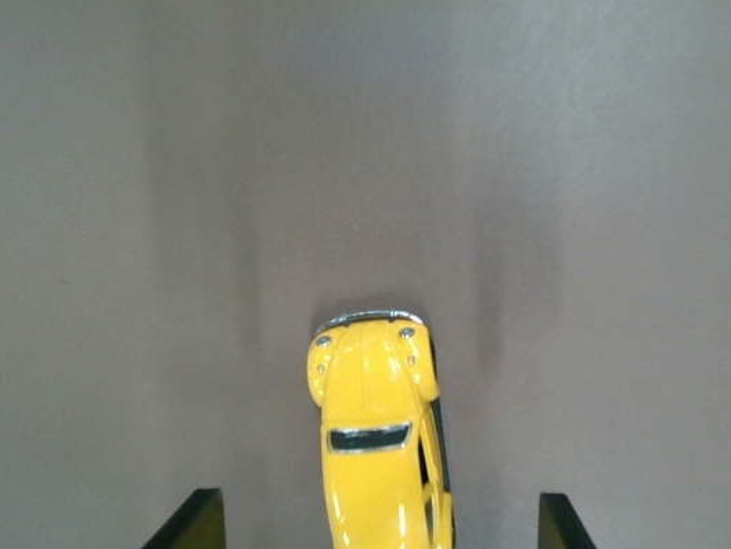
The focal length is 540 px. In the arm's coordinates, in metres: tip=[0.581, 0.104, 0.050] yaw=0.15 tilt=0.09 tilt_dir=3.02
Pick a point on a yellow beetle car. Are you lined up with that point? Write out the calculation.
Yellow beetle car: pixel (370, 358)
Spot straight below the gripper: (394, 480)
Error right in the picture ≈ -0.009 m
Error up in the picture ≈ 0.040 m
Picture right, in the arm's axes = (cos(yaw), sin(yaw)) = (cos(0.15), sin(0.15)) = (0.989, 0.149)
Picture up, in the arm's axes = (-sin(yaw), cos(yaw)) = (-0.149, 0.989)
Move = error right * picture right + error up * picture up = -0.009 * (0.989, 0.149) + 0.040 * (-0.149, 0.989) = (-0.015, 0.038) m
Target = tip + move = (0.581, 0.104) + (-0.015, 0.038) = (0.566, 0.142) m
Length of the move = sqrt((-0.015)^2 + 0.038^2) = 0.041 m
Lined up (within 0.02 m)? 0.041 >= 0.02, so no
